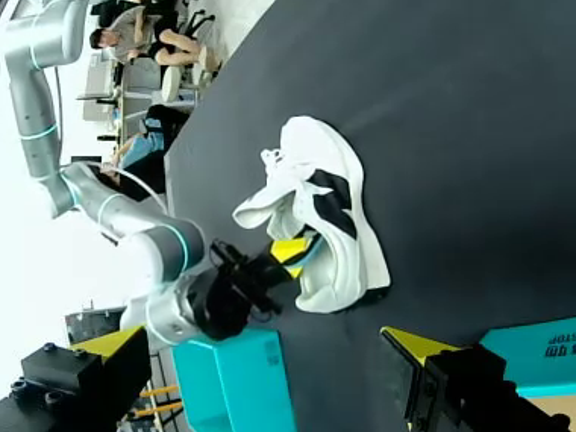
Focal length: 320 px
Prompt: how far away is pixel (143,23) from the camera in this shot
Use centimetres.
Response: About 246.6 cm

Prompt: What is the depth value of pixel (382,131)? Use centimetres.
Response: About 40.0 cm

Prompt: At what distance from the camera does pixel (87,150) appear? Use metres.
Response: About 2.948 m

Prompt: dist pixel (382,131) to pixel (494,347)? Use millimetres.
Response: About 294 mm

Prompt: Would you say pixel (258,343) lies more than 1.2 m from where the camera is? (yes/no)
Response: No

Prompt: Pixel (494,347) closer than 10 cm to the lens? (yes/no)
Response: No

